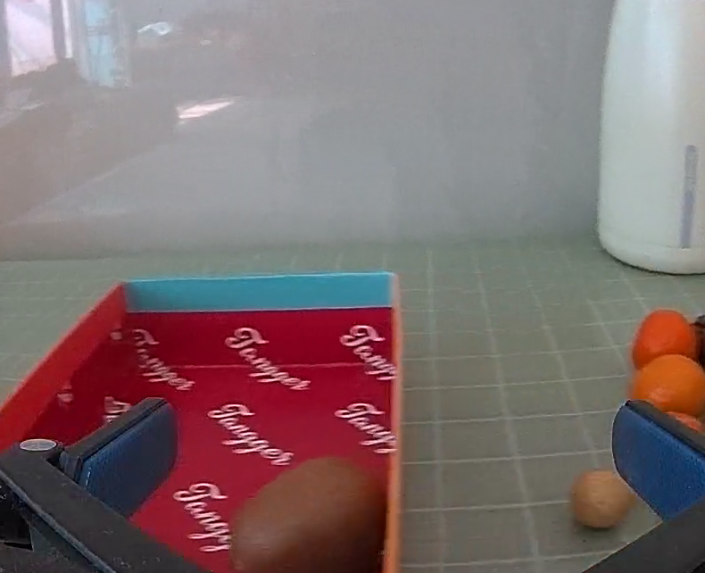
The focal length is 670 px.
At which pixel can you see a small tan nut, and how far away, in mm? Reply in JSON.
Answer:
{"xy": [601, 499], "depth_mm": 237}

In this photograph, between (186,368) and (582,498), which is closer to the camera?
(582,498)

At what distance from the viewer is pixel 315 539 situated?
211 millimetres

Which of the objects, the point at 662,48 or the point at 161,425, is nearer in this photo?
the point at 161,425

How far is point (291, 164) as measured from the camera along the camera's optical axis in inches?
23.63

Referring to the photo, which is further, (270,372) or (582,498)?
(270,372)

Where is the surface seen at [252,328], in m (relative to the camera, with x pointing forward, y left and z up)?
(0.392, 0.059, -0.025)

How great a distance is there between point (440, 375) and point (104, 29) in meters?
0.456

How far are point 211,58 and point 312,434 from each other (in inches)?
15.26

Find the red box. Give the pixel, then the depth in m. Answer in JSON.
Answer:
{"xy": [255, 294], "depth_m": 0.384}

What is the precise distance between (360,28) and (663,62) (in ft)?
0.855

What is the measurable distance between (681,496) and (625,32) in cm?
43.2

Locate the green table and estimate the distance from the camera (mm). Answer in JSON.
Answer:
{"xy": [506, 342], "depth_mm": 406}

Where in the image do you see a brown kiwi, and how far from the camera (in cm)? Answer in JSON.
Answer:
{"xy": [308, 520], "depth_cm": 21.4}

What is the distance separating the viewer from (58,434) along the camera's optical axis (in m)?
0.297

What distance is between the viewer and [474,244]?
567mm

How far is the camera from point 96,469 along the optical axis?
0.103 metres

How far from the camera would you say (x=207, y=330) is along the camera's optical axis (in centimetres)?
39.4

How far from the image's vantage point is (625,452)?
0.126 metres

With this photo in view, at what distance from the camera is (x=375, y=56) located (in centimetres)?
55.8

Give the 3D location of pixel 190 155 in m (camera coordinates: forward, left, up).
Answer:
(0.608, 0.154, 0.121)
